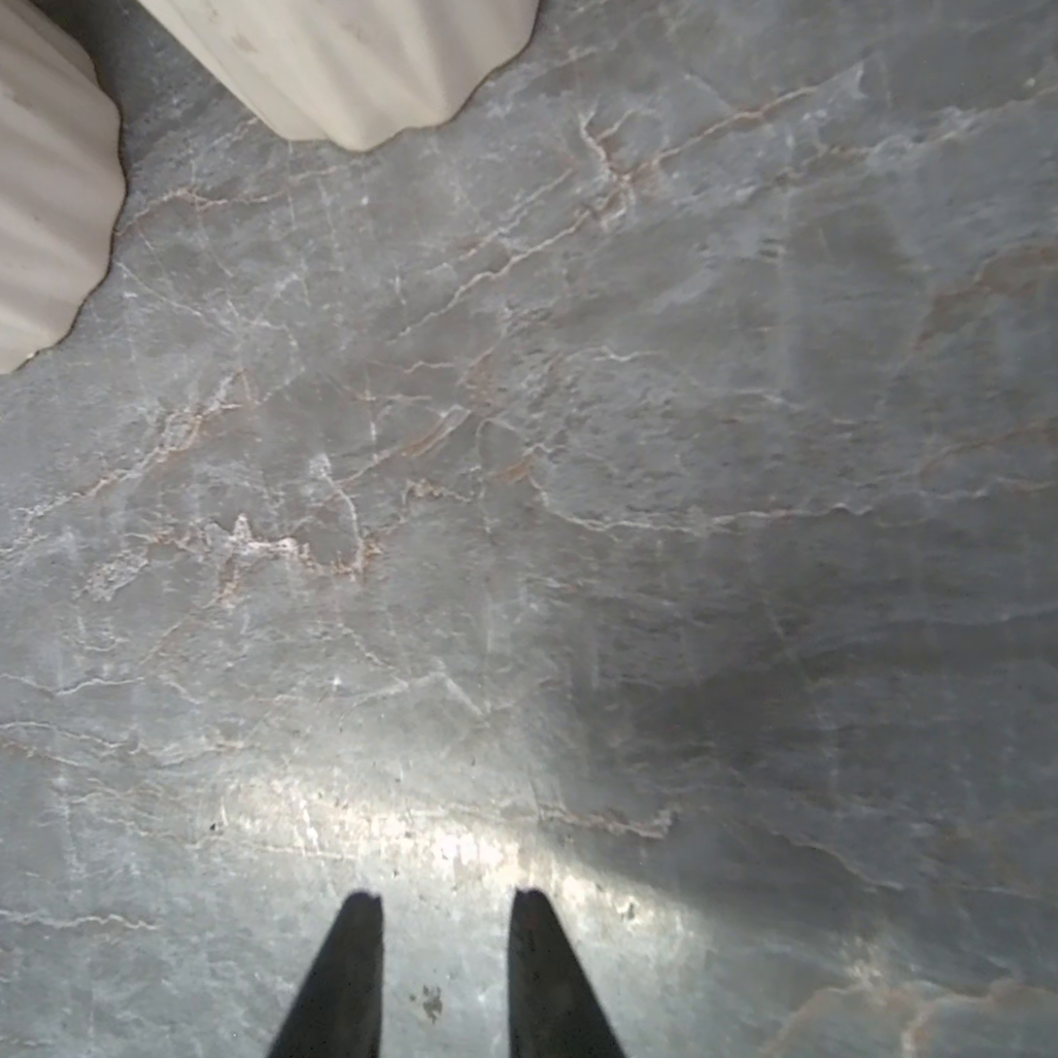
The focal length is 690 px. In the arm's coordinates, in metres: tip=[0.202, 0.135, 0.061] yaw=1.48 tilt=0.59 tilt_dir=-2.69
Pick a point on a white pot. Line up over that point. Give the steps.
White pot: pixel (353, 37)
Where the gripper would land: (522, 813)
Error right in the picture ≈ -0.023 m
Error up in the picture ≈ 0.136 m
Picture right, in the arm's axes = (cos(yaw), sin(yaw)) = (cos(1.48), sin(1.48)) = (0.091, 0.996)
Picture up, in the arm's axes = (-sin(yaw), cos(yaw)) = (-0.996, 0.091)
Move = error right · picture right + error up · picture up = -0.023 · (0.091, 0.996) + 0.136 · (-0.996, 0.091) = (-0.138, -0.011) m
Goal = tip + move = (0.202, 0.135) + (-0.138, -0.011) = (0.064, 0.124) m
Distance to move = √((-0.138)² + (-0.011)²) = 0.138 m
Already lined up (within 0.02 m)? 0.138 ≥ 0.02, so no
